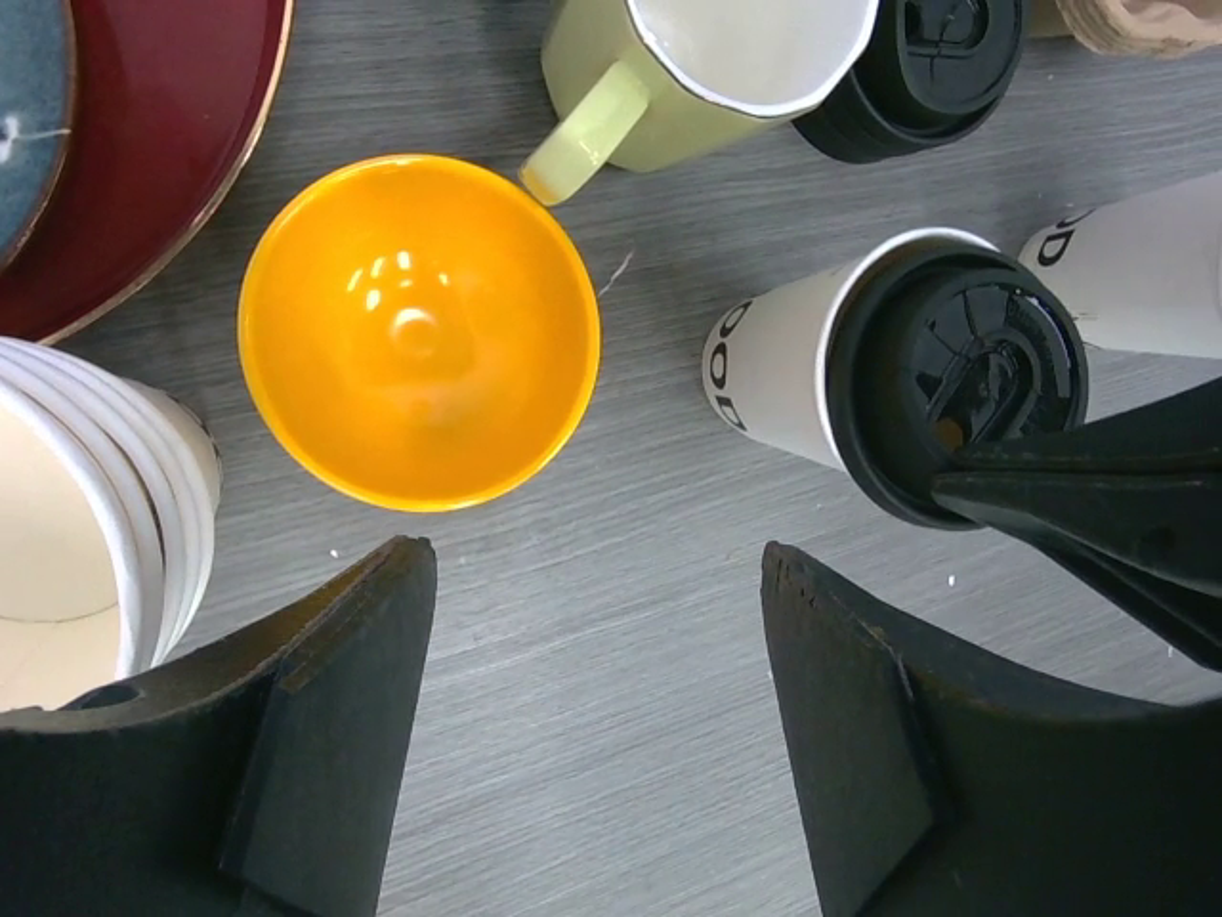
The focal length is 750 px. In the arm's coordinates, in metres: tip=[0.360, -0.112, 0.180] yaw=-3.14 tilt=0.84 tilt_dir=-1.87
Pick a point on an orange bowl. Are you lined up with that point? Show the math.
Orange bowl: pixel (422, 325)
Spot straight below the gripper: (496, 492)
Error right in the picture ≈ -0.020 m
Error up in the picture ≈ 0.057 m
Picture right, in the arm's axes = (cos(yaw), sin(yaw)) = (cos(-3.14), sin(-3.14)) = (-1.000, -0.002)
Picture up, in the arm's axes = (-sin(yaw), cos(yaw)) = (0.002, -1.000)
Move = error right · picture right + error up · picture up = -0.020 · (-1.000, -0.002) + 0.057 · (0.002, -1.000) = (0.020, -0.057) m
Goal = tip + move = (0.360, -0.112) + (0.020, -0.057) = (0.380, -0.169) m
Distance to move = √(0.020² + (-0.057)²) = 0.060 m
Lined up (within 0.02 m)? 0.060 ≥ 0.02, so no
